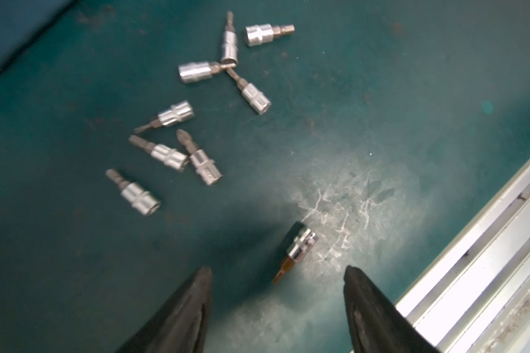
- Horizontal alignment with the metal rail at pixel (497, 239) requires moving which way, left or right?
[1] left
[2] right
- 2
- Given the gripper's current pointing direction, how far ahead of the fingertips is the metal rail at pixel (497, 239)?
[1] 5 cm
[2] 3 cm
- 1
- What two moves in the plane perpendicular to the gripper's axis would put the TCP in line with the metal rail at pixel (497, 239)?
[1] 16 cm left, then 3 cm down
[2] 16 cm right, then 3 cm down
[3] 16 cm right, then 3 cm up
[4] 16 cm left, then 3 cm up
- 2
